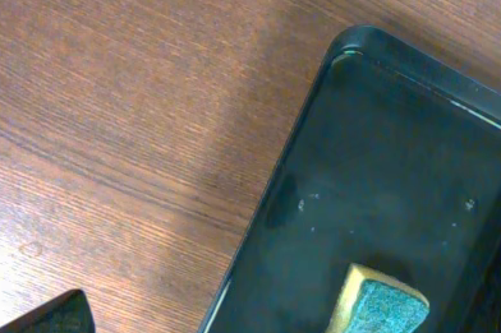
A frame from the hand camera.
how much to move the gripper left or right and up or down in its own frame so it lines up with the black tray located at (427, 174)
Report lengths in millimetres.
93 millimetres right; 66 millimetres down
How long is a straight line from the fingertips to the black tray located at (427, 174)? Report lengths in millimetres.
225 millimetres
